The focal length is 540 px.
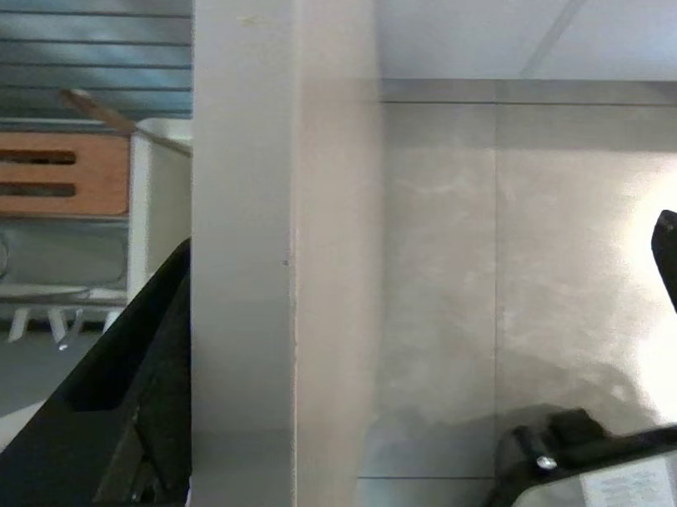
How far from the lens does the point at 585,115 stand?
835 mm

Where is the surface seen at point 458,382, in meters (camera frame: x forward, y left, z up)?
(0.859, -0.191, -0.208)

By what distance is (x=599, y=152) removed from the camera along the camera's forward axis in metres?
0.83

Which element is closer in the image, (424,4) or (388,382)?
(424,4)

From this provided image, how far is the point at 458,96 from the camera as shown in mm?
864

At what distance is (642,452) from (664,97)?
1.812ft

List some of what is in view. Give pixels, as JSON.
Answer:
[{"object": "utensil cup", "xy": [157, 186]}, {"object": "thin stick", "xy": [105, 115]}]

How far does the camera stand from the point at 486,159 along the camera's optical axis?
855 millimetres

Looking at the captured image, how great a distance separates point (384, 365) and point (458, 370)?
0.12 m

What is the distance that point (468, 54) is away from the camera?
0.67 m

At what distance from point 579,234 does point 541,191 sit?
0.300 feet

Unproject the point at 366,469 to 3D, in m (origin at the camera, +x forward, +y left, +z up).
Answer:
(0.878, -0.045, -0.352)

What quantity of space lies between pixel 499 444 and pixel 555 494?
26.5 cm

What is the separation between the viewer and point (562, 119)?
84.1cm

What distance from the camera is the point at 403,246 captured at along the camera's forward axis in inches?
34.30

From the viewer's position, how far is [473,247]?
85.6 cm
